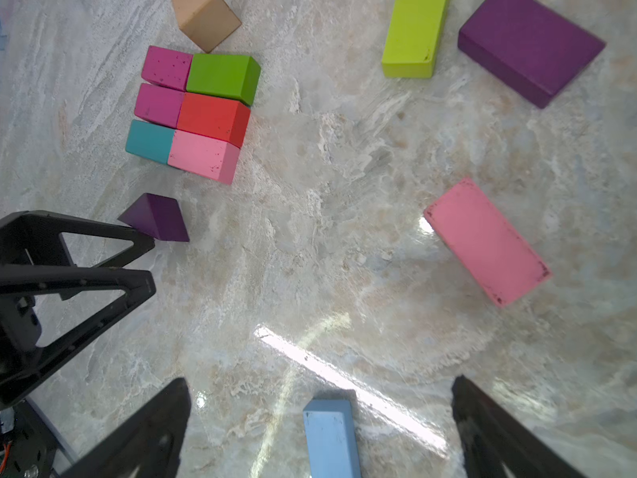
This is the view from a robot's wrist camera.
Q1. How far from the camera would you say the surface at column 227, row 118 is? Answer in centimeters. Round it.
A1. 21 cm or so.

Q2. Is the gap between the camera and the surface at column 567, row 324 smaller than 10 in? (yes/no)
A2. Yes.

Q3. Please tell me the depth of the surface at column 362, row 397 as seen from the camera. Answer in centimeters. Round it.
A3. 17 cm.

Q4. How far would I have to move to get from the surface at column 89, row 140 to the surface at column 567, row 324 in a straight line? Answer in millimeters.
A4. 443 mm or so.

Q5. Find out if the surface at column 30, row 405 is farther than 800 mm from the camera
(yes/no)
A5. No.

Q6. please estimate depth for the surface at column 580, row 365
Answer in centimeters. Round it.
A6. Maybe 13 cm.

